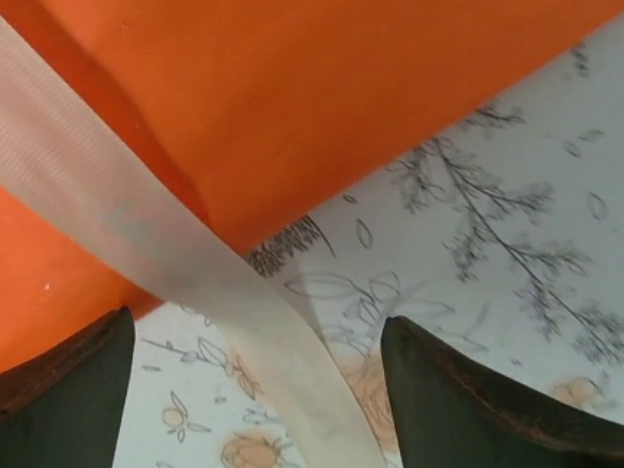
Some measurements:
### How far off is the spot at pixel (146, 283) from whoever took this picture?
14.1 centimeters

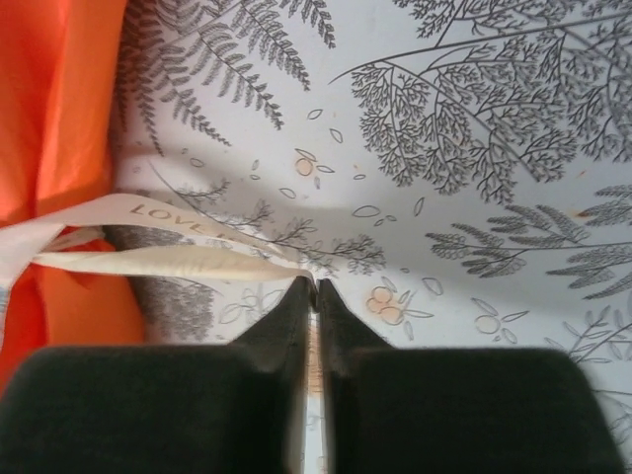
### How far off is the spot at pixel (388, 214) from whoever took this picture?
15.1 centimeters

